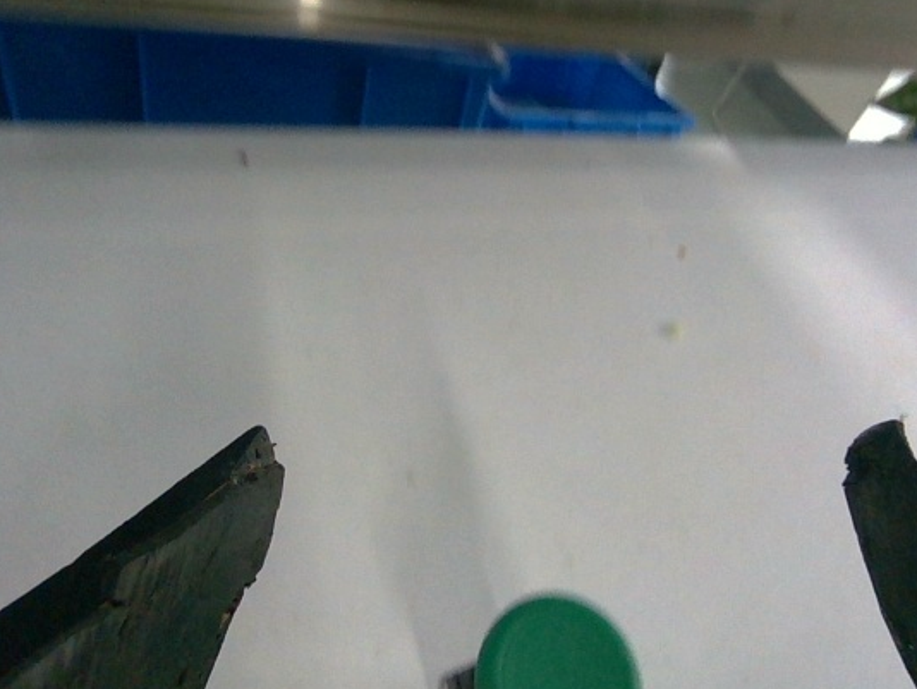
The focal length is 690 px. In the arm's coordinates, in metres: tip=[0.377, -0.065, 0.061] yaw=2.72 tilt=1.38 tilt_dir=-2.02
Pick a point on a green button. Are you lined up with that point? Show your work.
Green button: pixel (558, 655)
Where the gripper would land if lowered vertically: (472, 667)
Gap right in the image: about 0.021 m
Gap up in the image: about 0.005 m
Image right, in the arm's axes = (cos(yaw), sin(yaw)) = (cos(2.72), sin(2.72)) = (-0.912, 0.409)
Image up, in the arm's axes = (-sin(yaw), cos(yaw)) = (-0.409, -0.912)
Move = gap right * image right + gap up * image up = 0.021 * (-0.912, 0.409) + 0.005 * (-0.409, -0.912) = (-0.021, 0.004) m
Target = tip + move = (0.377, -0.065) + (-0.021, 0.004) = (0.356, -0.061) m
Distance to move = sqrt((-0.021)^2 + 0.004^2) = 0.021 m
Lined up (within 0.02 m)? 0.021 >= 0.02, so no
